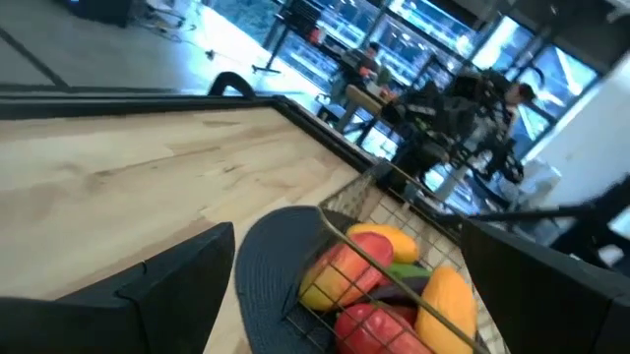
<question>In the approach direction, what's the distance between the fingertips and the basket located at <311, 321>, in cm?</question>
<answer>16.2 cm.</answer>
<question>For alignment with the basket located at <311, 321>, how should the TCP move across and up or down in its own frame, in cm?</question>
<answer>Go 1.8 cm left and 19.3 cm down.</answer>
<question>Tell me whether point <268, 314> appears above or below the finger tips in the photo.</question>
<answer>In the photo, point <268, 314> is below the finger tips.</answer>
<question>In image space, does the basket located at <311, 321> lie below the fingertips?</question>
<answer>Yes.</answer>
